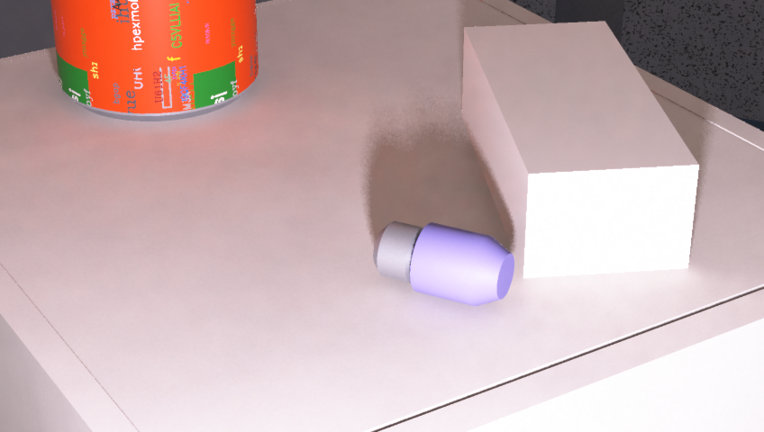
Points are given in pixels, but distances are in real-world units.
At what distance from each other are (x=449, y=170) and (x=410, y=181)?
0.015m

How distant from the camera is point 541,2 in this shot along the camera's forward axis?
14.046 feet

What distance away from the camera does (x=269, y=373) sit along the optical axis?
43.1 cm

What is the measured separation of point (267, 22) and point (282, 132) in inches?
4.19

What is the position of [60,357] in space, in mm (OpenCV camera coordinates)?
(-88, 39, 437)

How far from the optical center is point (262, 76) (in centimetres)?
60.8

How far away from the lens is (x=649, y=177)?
1.523 feet

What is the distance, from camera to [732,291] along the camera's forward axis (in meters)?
0.469

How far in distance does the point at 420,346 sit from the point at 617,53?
0.148 meters

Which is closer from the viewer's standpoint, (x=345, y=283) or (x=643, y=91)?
(x=345, y=283)

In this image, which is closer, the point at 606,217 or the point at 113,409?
the point at 113,409

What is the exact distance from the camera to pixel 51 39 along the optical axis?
1.498 meters

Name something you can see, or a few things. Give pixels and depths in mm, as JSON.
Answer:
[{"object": "plug", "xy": [445, 262], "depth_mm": 452}]

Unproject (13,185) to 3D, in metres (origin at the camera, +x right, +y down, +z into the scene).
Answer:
(-0.122, -0.010, 0.528)

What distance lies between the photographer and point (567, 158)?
0.468 m

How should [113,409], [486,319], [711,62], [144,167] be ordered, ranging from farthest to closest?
[711,62] > [144,167] > [486,319] > [113,409]

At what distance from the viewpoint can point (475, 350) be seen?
44.1 cm

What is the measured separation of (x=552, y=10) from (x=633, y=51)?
244 mm
